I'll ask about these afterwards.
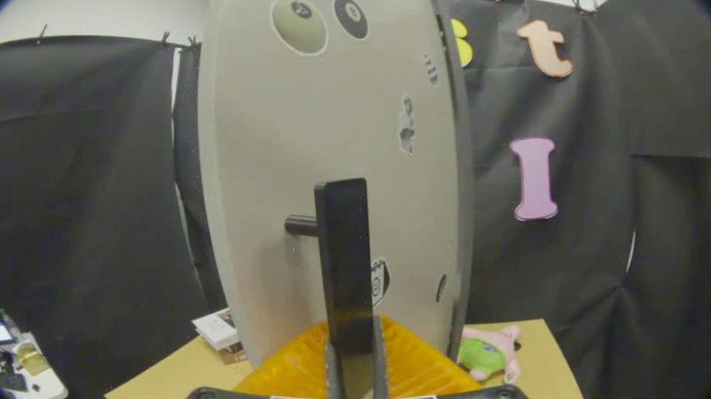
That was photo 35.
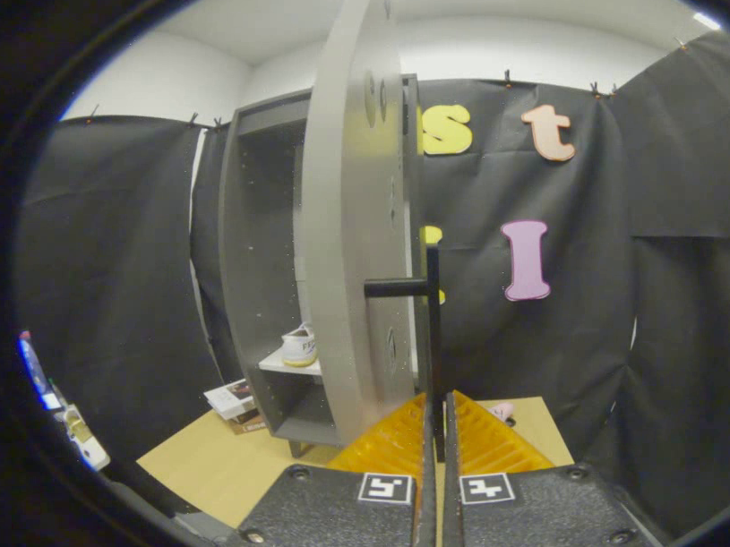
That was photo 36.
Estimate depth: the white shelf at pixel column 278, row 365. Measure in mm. ~565 mm
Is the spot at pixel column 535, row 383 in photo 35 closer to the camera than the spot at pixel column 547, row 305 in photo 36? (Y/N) Y
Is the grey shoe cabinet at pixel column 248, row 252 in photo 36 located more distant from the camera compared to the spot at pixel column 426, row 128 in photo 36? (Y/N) N
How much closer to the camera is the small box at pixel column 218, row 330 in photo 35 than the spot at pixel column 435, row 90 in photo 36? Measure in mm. 223 mm
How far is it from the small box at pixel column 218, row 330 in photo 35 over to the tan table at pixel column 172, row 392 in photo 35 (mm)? ~275 mm
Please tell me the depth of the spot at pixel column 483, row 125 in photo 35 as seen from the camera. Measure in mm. ~843 mm
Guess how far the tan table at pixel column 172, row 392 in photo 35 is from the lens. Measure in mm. ~464 mm
